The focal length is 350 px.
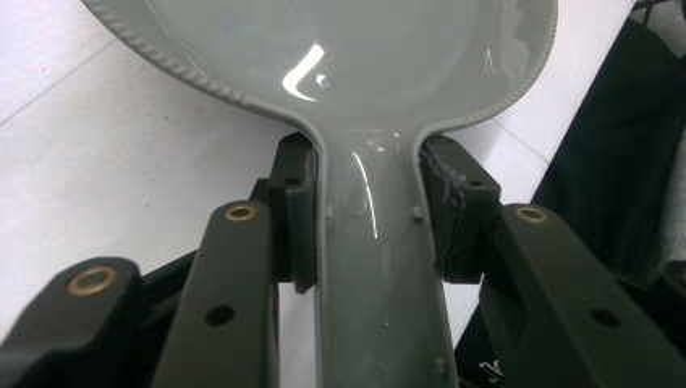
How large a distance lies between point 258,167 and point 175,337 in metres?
0.11

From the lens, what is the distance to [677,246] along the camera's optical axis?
0.812ft

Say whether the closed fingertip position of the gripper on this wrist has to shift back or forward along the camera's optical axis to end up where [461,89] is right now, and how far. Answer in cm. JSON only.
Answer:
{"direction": "forward", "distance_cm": 2.4}

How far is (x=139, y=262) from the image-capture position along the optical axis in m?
0.13

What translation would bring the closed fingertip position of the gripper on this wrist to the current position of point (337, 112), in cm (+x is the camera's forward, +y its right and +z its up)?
(1.3, -0.7, 2.3)

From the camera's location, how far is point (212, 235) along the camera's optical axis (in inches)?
2.78

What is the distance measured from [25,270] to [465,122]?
6.30 inches

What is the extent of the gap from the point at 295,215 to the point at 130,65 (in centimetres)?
12.6

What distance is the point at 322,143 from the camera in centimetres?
9.7

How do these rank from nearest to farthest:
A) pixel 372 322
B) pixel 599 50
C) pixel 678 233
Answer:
1. pixel 372 322
2. pixel 599 50
3. pixel 678 233

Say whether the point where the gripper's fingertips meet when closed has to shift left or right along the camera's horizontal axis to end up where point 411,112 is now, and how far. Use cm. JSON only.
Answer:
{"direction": "right", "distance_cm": 1.9}

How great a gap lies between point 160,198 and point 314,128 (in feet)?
0.26

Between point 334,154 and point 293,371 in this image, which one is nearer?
point 334,154

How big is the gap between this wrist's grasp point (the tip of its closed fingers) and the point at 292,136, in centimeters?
2.4

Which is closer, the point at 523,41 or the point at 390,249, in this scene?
the point at 390,249

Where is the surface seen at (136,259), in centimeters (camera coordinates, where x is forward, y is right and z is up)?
(13.2, -7.8, -2.5)

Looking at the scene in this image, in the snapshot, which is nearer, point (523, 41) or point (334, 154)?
point (334, 154)

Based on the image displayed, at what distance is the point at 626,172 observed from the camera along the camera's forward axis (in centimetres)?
28.8

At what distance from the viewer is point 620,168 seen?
0.955 feet

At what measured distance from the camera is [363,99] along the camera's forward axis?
0.13 meters

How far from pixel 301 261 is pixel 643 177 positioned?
1.046 ft

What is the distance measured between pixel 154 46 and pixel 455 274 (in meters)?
0.10

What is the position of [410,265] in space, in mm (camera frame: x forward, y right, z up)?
(88, 17, -18)

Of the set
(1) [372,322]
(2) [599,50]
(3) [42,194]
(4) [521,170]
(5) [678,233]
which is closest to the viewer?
(1) [372,322]

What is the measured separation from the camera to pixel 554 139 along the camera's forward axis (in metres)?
0.19

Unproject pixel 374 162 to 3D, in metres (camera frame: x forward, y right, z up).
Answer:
(0.100, 0.009, 0.009)

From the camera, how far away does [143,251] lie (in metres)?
0.13
